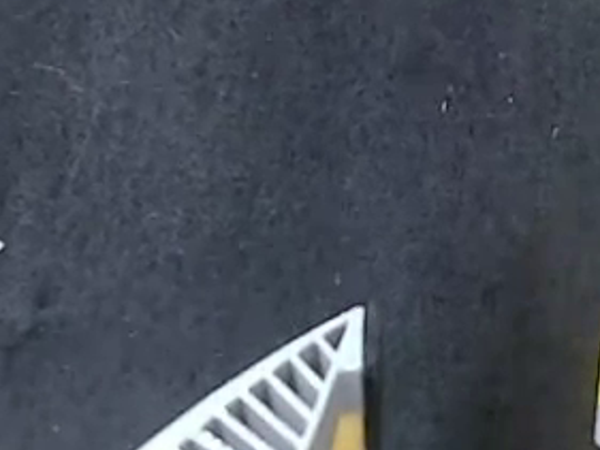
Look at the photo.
### From this vantage point, how far off is the point at (235, 65)?
Its depth is about 6.4 inches.

### From where this photo was taken, how far away is the point at (470, 129)?
The camera is 5.8 inches from the point at (470, 129).

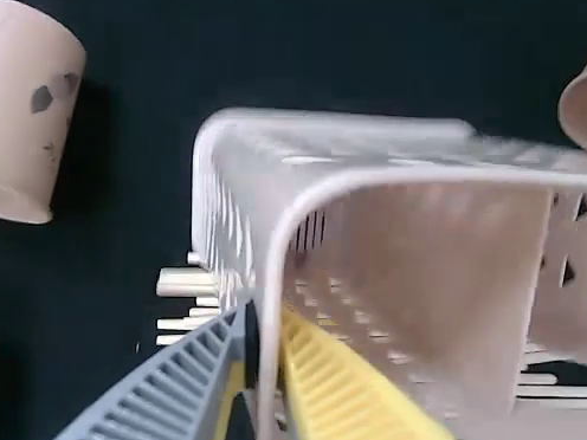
### From this vantage point, how far off is the point at (121, 272)?
Its depth is about 11.2 inches.

### From where this photo was taken, how far away is the point at (179, 261)?
The camera is 11.4 inches from the point at (179, 261).

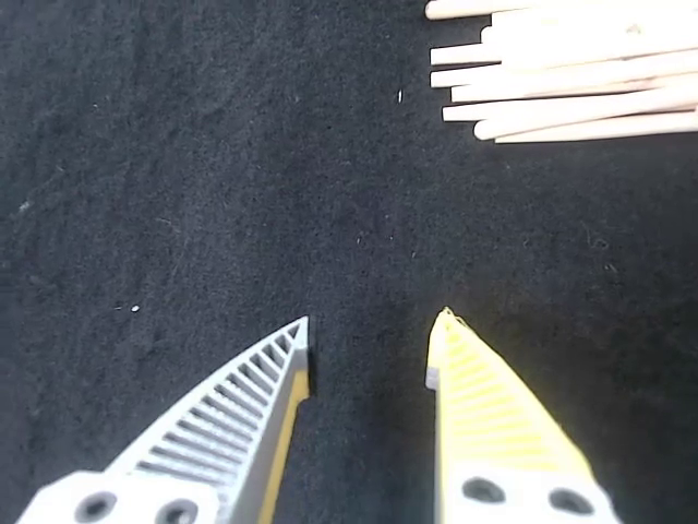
### From this vantage point, how far off is the point at (670, 214)?
Its depth is about 5.5 inches.

### From where this photo was taken, how far away is the point at (585, 502)?
The camera is 2.7 inches from the point at (585, 502).

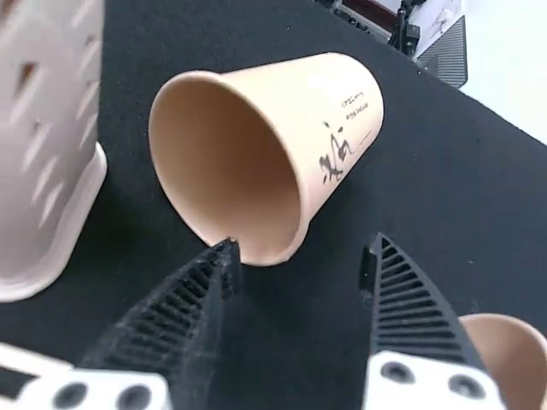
### From this vantage point, how far off is the point at (65, 218)?
Its depth is about 5.7 inches.

### From where this photo was taken, how far away is the point at (131, 375)?
The camera is 3.1 inches from the point at (131, 375).

